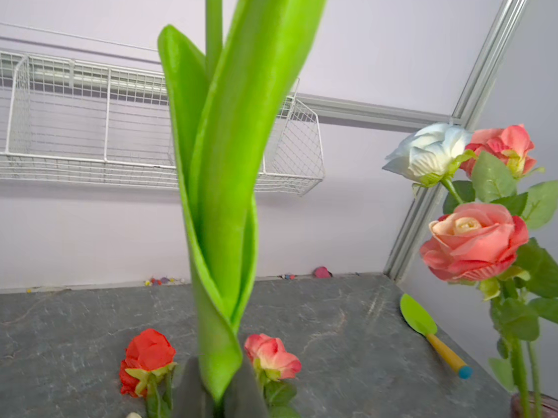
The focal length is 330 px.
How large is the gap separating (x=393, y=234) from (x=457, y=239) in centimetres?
66.5

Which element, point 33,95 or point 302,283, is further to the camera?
point 302,283

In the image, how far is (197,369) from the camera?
0.087m

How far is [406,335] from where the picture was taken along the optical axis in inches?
31.09

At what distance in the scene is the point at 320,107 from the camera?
2.183 feet

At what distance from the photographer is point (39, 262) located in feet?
1.834

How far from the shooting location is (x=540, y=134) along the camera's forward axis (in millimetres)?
747

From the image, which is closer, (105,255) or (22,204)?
(22,204)

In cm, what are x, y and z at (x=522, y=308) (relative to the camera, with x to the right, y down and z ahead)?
(19.9, 7.7, 33.9)

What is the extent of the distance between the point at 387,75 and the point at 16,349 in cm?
80.7

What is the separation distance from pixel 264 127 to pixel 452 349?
0.861 m

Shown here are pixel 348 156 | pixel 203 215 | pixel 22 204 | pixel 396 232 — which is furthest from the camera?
pixel 396 232

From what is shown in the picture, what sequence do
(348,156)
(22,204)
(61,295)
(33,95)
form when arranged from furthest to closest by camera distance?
1. (348,156)
2. (61,295)
3. (22,204)
4. (33,95)

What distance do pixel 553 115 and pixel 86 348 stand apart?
915 millimetres

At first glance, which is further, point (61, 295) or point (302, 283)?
point (302, 283)

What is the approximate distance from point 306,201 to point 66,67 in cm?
54.7

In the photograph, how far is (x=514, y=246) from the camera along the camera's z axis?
1.051 feet

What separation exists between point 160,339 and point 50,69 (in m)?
0.410

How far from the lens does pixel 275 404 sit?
1.722 feet

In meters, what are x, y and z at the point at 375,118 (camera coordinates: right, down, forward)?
(0.190, -0.177, 0.736)

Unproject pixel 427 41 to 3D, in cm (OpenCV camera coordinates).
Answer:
(28.8, -31.7, 72.8)

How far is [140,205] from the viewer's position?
61.1 centimetres

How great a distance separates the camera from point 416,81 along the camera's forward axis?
76.2 cm
